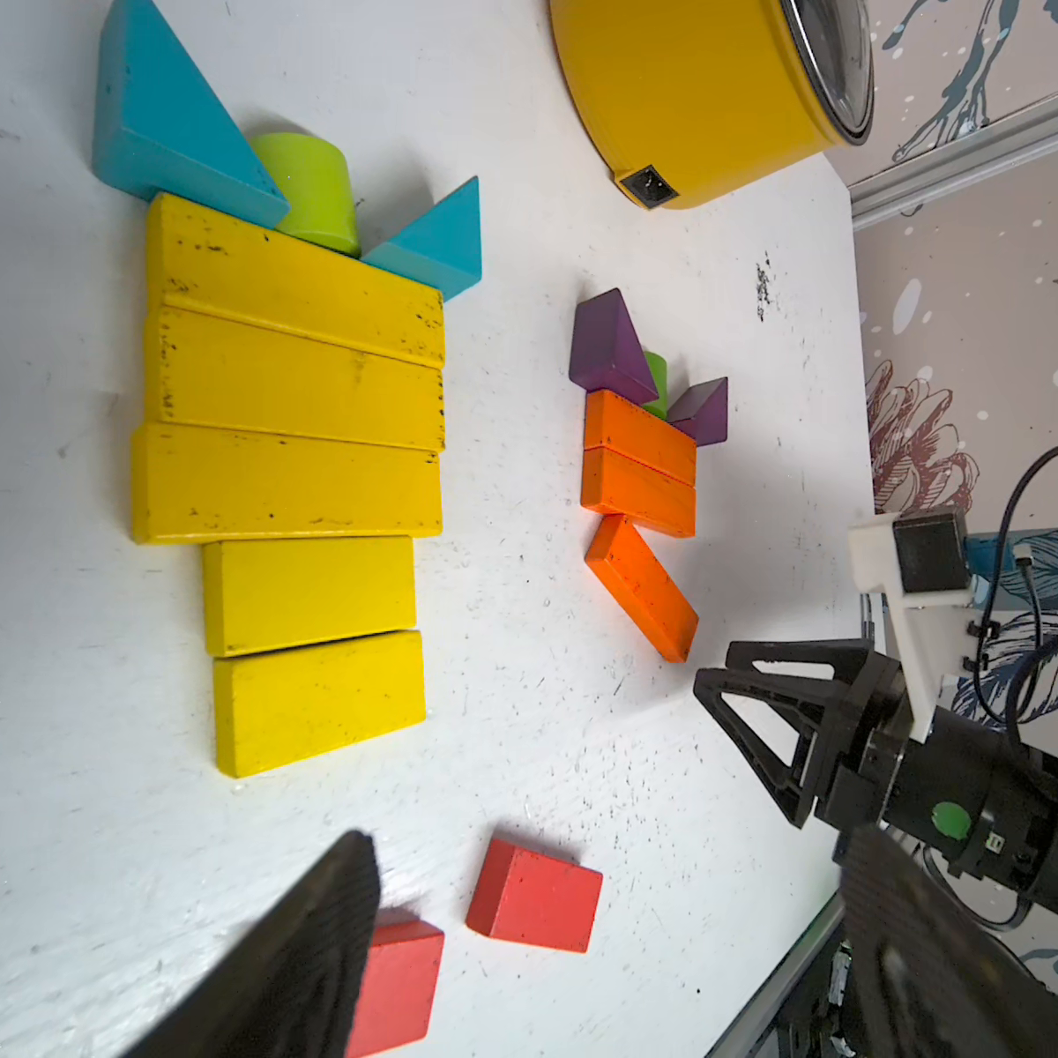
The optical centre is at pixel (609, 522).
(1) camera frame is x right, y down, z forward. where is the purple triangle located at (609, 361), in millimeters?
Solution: [0, -71, 289]
